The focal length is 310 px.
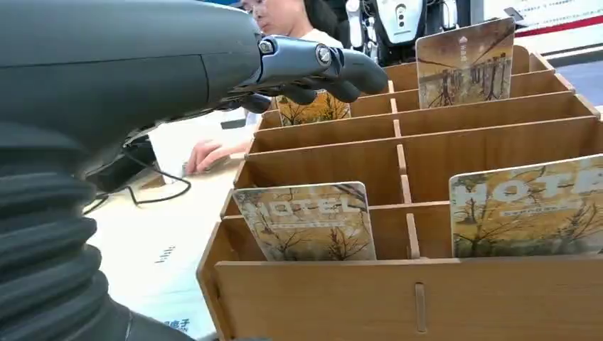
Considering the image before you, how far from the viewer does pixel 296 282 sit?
13.9 centimetres

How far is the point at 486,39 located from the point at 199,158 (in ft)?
1.57

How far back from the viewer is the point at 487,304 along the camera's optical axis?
121 mm

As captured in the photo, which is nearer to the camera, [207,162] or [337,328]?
[337,328]

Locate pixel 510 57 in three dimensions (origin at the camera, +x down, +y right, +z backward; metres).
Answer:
(-0.068, 0.122, -0.179)

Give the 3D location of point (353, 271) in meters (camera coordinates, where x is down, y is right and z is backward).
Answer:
(0.042, 0.020, -0.129)

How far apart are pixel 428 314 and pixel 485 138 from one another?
101mm

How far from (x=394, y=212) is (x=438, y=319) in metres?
0.05

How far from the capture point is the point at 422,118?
0.19 meters

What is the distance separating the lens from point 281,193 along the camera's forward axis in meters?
0.12

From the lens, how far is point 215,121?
0.67 metres

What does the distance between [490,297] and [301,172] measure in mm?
121

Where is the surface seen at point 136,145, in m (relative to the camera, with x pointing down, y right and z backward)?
(-0.056, -0.365, -0.652)

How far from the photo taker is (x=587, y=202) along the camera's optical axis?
0.10m

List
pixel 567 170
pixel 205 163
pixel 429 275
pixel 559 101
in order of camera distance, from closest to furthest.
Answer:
pixel 567 170 < pixel 429 275 < pixel 559 101 < pixel 205 163

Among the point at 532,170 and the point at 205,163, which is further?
the point at 205,163

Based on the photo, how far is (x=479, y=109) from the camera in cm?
18.4

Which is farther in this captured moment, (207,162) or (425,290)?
(207,162)

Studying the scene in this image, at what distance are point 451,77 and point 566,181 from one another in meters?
0.12

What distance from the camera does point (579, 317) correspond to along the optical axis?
0.375 feet

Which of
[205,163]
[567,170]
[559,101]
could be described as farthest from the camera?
[205,163]

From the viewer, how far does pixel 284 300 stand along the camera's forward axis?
0.14 metres
